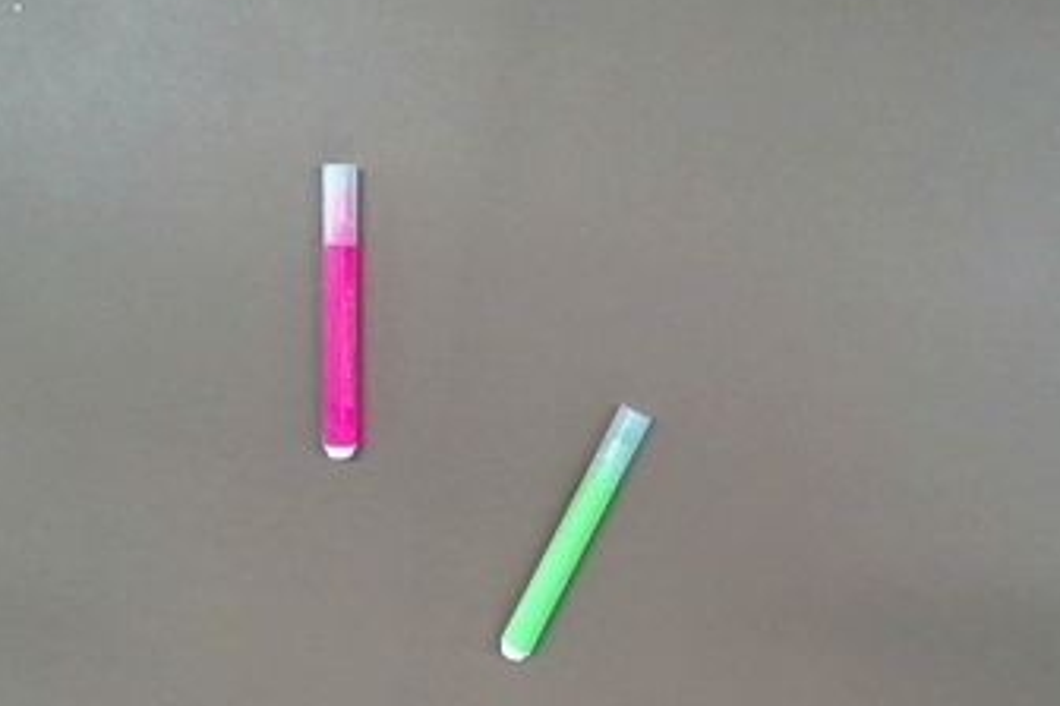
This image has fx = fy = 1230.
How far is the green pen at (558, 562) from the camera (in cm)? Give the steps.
Real size ≈ 13.1 cm
Opposite edges: (511, 656), (636, 412)
Size in the image = √((636 - 511)² + (656 - 412)²) = 274 px
Distance = focal length × real size / size in the image = 1230 × 13.1 / 274 = 58.8 cm
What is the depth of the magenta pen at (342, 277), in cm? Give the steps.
Real size ≈ 13.2 cm
Opposite edges: (342, 165), (342, 458)
Size in the image = 458 - 165 = 293 px
Distance = focal length × real size / size in the image = 1230 × 13.2 / 293 = 55.4 cm
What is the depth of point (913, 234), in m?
0.546
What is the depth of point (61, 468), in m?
0.583
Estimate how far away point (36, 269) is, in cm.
56.3
